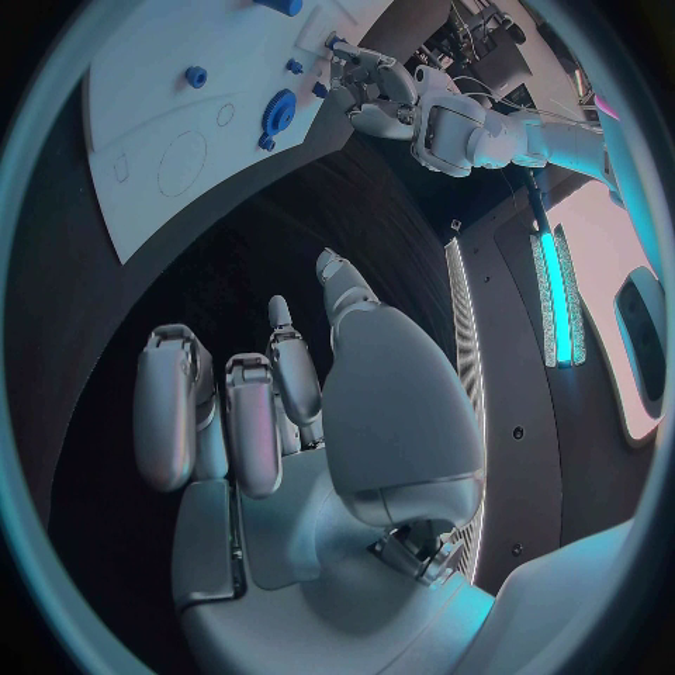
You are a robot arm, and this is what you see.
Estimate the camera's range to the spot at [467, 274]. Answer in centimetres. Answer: About 182.0 centimetres
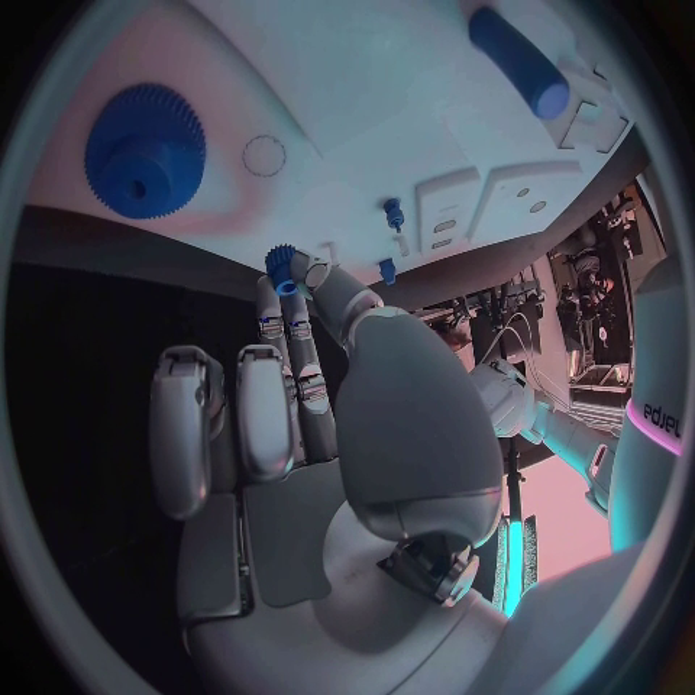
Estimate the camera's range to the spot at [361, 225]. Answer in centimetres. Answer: About 16.3 centimetres
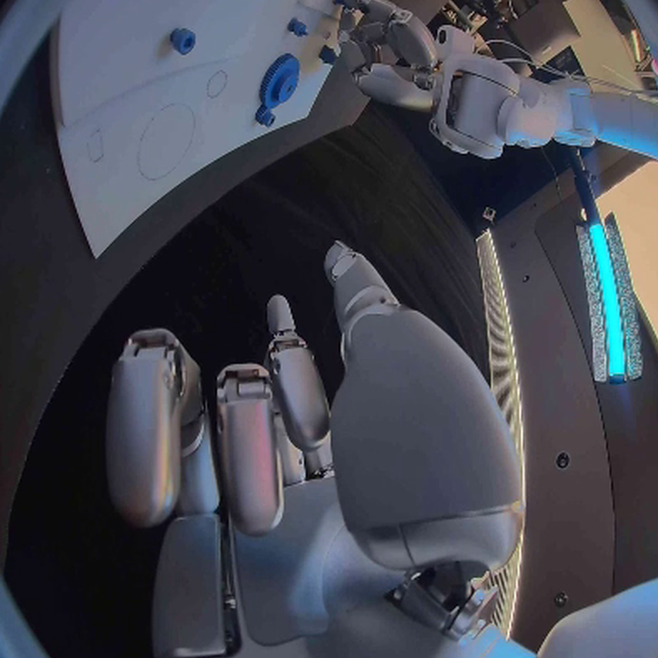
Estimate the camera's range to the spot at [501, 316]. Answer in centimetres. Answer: About 153.2 centimetres
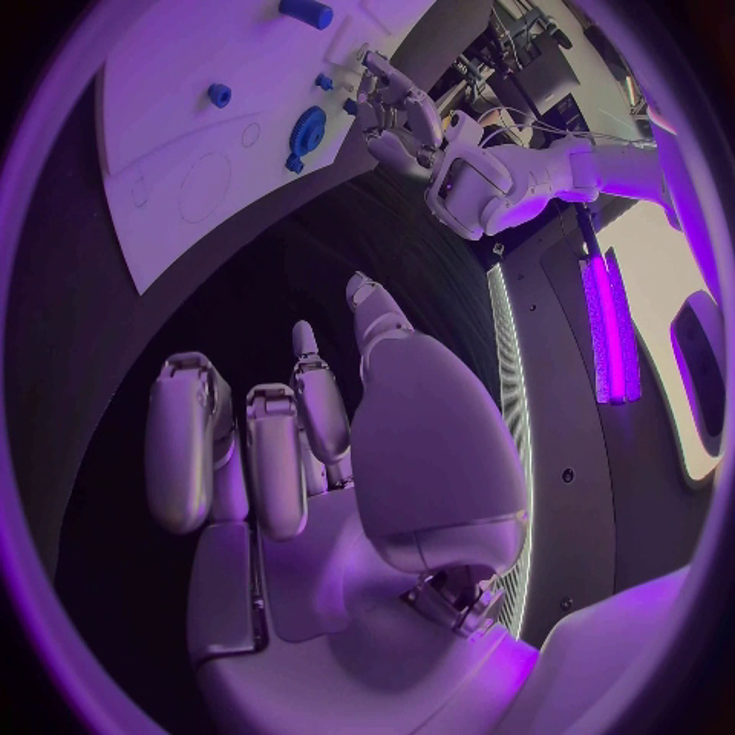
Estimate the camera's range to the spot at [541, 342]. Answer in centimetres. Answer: About 128.5 centimetres
